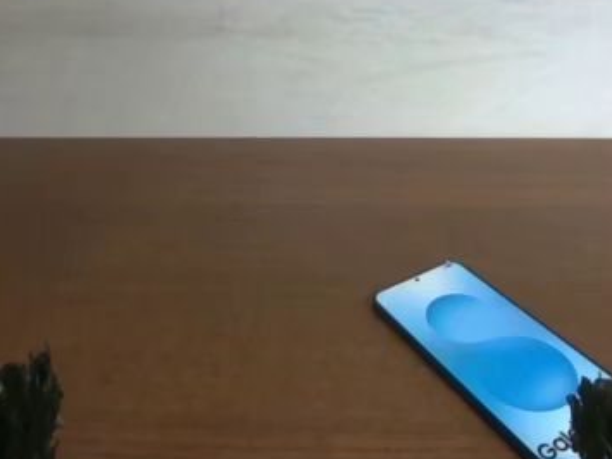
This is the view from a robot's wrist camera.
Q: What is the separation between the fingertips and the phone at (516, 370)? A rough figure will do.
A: It measures 26 cm.
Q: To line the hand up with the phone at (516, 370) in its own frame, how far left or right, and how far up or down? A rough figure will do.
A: Go 11 cm to the right and 15 cm down.
